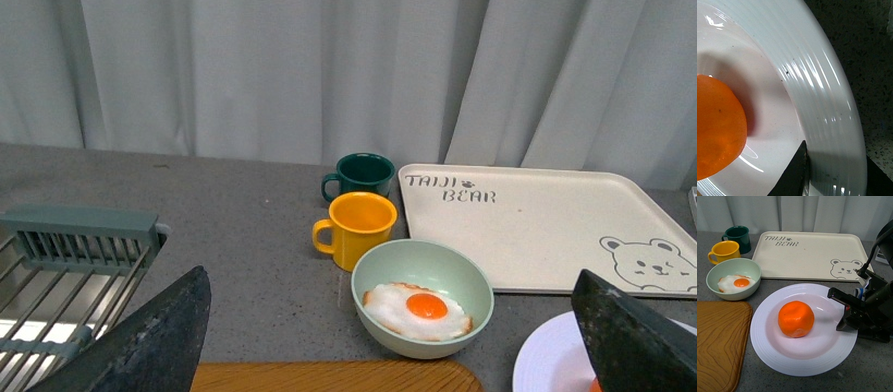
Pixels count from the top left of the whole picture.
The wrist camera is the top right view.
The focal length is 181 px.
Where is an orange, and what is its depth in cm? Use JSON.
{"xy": [701, 130], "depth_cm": 9.7}
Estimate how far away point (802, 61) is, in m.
0.066
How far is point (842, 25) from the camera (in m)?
0.093
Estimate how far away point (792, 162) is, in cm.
8.0
